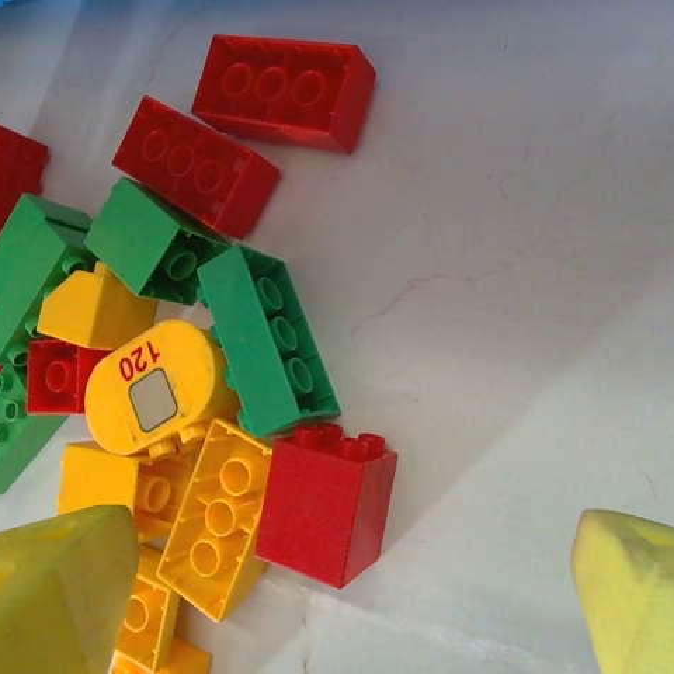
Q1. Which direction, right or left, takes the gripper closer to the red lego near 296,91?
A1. Left

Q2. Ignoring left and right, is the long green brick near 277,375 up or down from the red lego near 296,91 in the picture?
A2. Down

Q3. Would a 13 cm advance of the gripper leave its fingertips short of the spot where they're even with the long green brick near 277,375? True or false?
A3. False

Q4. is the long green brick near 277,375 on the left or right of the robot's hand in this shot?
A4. Left

